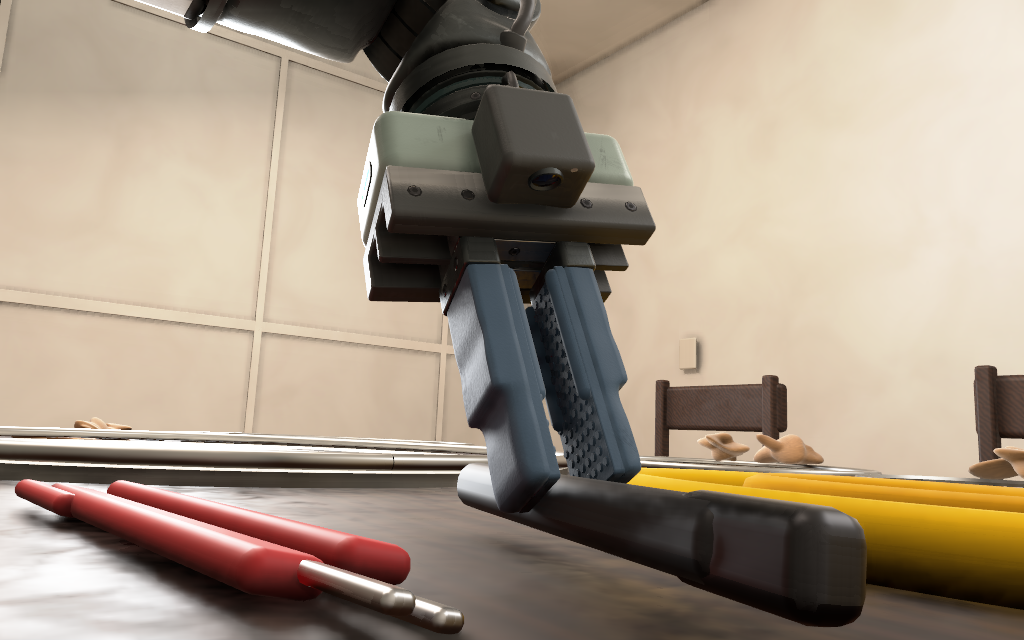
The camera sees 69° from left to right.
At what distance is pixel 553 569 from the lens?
8.86 inches

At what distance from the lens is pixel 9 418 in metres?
2.403

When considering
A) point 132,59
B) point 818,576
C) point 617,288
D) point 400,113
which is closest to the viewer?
point 818,576

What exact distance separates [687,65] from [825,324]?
1.279 meters

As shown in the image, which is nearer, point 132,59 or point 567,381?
point 567,381

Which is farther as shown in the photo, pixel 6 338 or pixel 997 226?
pixel 6 338

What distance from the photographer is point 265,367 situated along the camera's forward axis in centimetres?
291.2

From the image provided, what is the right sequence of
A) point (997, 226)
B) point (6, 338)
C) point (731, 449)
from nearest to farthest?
1. point (731, 449)
2. point (997, 226)
3. point (6, 338)

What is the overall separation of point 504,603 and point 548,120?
14.8 cm

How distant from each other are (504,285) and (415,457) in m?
0.307

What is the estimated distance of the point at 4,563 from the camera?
197mm

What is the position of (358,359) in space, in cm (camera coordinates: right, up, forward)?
(-65.5, -16.8, 315.0)

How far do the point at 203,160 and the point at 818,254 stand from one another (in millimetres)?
2279

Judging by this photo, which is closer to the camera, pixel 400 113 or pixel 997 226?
pixel 400 113

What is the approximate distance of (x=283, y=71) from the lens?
120.75 inches

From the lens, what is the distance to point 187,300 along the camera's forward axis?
2.764 meters

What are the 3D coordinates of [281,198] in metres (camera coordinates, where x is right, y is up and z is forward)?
(-0.942, 0.496, 3.018)

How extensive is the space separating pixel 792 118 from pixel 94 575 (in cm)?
276.7

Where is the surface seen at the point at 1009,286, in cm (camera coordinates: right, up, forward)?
(133.9, 9.0, 198.8)

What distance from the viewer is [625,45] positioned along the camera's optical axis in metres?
3.369

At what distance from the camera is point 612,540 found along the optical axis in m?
0.176

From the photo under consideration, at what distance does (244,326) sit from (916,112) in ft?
8.022

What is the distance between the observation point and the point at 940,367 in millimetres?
2103
